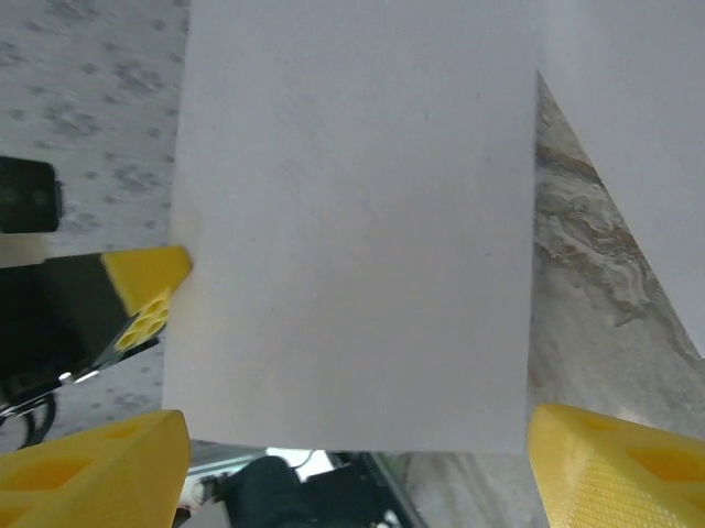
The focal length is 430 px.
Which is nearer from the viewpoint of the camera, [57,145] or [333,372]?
[333,372]

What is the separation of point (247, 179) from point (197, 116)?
0.051 metres

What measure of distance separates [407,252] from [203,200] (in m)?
0.118

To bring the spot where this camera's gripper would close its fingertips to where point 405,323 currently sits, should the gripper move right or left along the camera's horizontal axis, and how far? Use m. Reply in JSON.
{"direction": "right", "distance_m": 0.027}

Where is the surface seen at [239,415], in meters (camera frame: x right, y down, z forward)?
(-0.062, 0.082, 0.233)

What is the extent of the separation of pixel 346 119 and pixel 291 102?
0.032m

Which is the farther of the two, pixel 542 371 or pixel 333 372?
pixel 542 371

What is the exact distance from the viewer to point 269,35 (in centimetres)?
24.9

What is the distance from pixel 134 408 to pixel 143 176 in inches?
14.51

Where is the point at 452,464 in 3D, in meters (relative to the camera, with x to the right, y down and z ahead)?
(0.080, 0.164, 0.351)

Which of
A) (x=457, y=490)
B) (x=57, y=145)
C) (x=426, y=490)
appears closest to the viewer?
(x=457, y=490)

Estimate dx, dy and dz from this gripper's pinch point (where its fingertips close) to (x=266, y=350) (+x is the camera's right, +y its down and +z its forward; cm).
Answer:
(-4.8, 1.1, 13.7)

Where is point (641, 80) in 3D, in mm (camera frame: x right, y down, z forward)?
(152, -97, 224)

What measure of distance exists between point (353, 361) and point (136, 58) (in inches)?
17.05

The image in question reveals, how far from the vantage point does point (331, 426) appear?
9.08 inches

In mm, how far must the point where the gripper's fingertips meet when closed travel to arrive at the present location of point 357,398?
143

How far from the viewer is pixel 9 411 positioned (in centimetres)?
20.4

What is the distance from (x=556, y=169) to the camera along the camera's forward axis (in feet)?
0.882

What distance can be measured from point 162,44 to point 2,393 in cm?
41.0

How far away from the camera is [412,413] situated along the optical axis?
0.237m

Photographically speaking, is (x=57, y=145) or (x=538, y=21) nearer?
(x=538, y=21)

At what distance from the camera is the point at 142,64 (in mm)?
470

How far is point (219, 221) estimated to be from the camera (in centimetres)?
23.8

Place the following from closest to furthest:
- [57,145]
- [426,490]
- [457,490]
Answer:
[457,490], [426,490], [57,145]

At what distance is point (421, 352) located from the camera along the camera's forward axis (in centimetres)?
23.6

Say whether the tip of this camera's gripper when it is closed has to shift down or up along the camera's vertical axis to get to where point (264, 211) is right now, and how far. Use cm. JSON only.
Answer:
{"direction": "up", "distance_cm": 6.4}

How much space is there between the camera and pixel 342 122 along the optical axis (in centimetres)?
24.5
